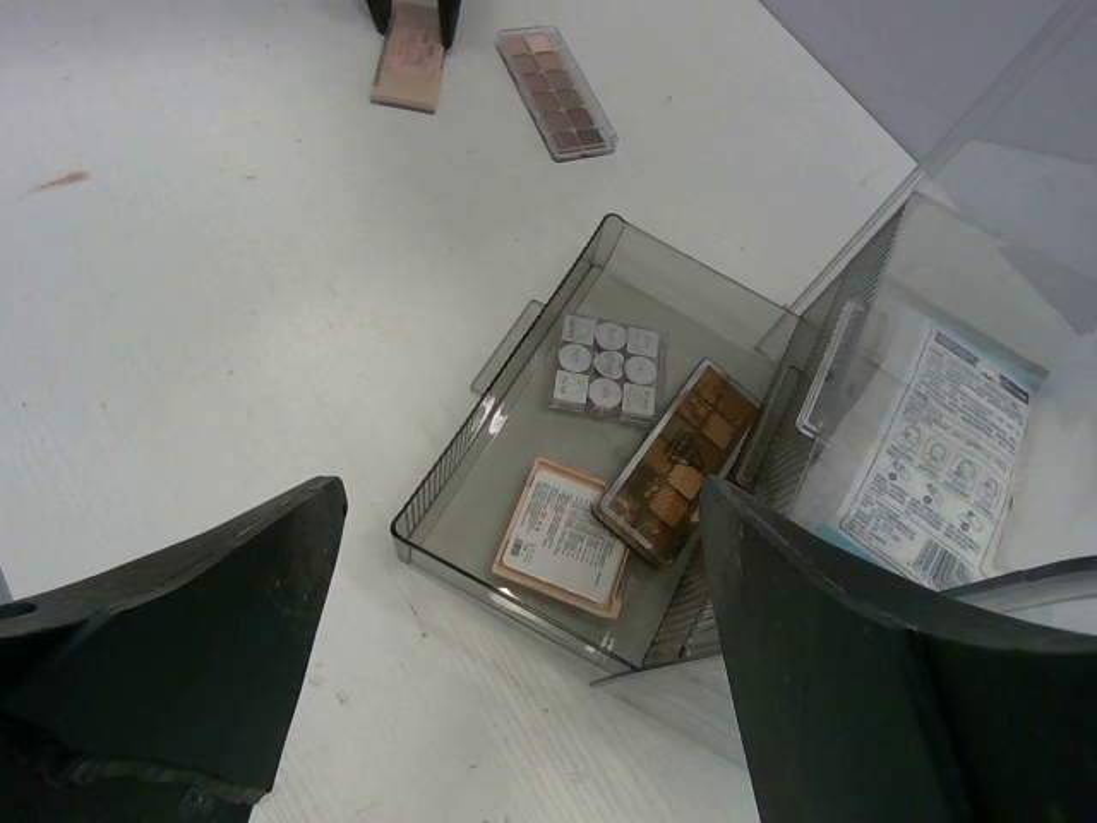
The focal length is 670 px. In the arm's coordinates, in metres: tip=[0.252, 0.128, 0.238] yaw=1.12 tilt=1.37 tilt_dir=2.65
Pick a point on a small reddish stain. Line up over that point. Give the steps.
Small reddish stain: at (71, 179)
Spot straight below the gripper: (447, 647)
Error right in the image ≈ -0.254 m
Error up in the image ≈ 0.267 m
Image right, in the arm's axes = (cos(yaw), sin(yaw)) = (cos(1.12), sin(1.12)) = (0.436, 0.900)
Image up, in the arm's axes = (-sin(yaw), cos(yaw)) = (-0.900, 0.436)
Move = error right × image right + error up × image up = -0.254 × (0.436, 0.900) + 0.267 × (-0.900, 0.436) = (-0.351, -0.112) m
New position = tip + move = (0.252, 0.128) + (-0.351, -0.112) = (-0.099, 0.016) m
Length of the move = √((-0.351)² + (-0.112)²) = 0.368 m
Lined up already (within 0.02 m)? 0.368 ≥ 0.02, so no
